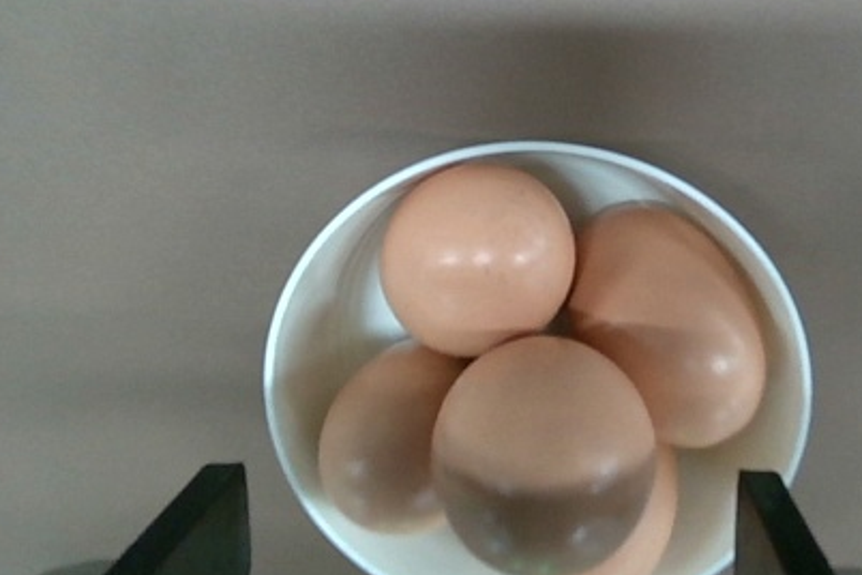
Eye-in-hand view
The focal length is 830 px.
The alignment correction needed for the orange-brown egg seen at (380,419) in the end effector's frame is three centimetres to the left and zero centimetres up.
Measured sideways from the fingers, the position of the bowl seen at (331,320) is five centimetres to the left.
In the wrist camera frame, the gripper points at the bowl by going up.
